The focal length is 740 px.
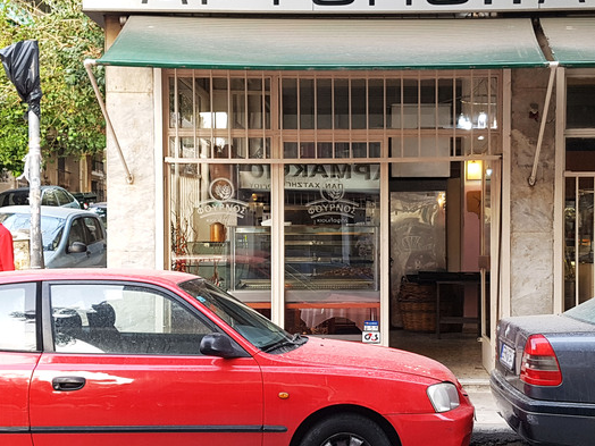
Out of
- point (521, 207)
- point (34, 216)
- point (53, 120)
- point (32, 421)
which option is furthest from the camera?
point (53, 120)

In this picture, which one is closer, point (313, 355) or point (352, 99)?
point (313, 355)

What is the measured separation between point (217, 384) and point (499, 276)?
4669mm

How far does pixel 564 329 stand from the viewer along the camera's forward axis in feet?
15.5

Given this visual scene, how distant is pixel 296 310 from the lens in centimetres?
846

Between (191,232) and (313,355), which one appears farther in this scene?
(191,232)

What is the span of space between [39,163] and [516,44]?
4.55 metres

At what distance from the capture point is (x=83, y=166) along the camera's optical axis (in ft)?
137

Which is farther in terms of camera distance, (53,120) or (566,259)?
(53,120)

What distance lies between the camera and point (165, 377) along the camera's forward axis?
4438 millimetres

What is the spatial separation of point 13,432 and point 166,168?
4303 mm

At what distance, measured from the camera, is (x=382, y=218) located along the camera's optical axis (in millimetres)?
8390

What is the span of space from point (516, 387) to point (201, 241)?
179 inches

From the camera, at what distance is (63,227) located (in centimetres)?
1335

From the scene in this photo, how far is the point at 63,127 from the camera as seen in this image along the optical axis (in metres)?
18.6

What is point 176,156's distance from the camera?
8293 mm

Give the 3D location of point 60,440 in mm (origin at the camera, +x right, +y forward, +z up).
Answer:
(-1388, 4422, -1280)

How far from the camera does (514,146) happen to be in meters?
7.99

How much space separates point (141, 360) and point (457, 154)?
4.81 metres

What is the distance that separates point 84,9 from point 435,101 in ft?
12.6

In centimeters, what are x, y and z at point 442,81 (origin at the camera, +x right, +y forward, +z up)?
(158, 807, 155)

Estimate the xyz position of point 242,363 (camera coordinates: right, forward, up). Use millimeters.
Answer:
(-330, 4482, -846)

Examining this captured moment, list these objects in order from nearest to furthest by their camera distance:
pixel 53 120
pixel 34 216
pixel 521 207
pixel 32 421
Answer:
pixel 32 421
pixel 34 216
pixel 521 207
pixel 53 120
